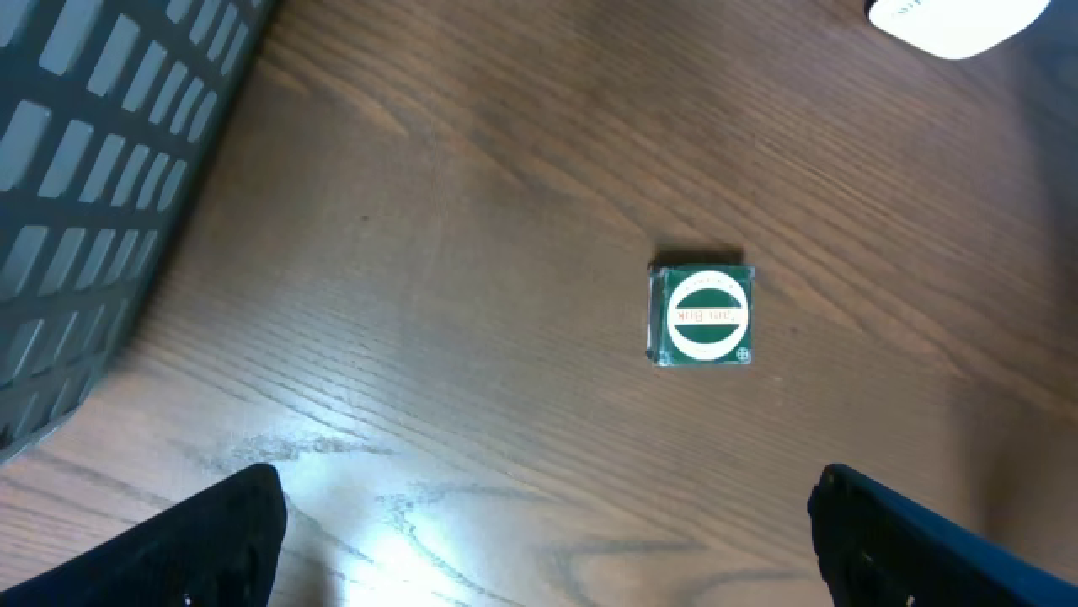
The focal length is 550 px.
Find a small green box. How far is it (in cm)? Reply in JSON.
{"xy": [701, 294], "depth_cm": 34.3}
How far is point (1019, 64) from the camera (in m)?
0.404
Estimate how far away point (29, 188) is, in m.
0.162
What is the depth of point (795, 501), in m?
0.393
